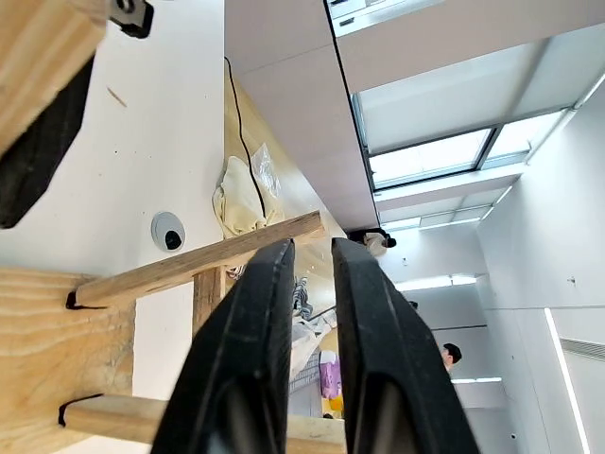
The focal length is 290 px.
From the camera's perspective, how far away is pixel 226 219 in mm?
503

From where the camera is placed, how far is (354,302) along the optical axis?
0.210ft

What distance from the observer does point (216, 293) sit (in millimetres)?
183

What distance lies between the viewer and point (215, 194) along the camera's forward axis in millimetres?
511

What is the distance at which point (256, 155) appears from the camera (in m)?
0.729

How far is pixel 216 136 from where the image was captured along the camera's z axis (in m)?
0.564

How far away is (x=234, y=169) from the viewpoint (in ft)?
1.785

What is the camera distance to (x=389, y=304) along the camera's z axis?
64 mm
